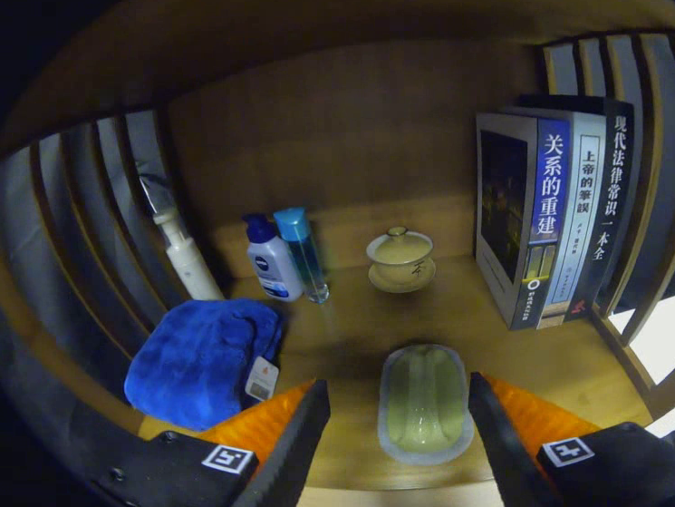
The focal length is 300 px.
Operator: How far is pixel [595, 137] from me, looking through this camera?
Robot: About 15.5 cm
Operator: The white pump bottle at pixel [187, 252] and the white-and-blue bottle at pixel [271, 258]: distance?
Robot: About 13.0 cm
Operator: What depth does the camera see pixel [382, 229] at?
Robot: About 44.8 cm
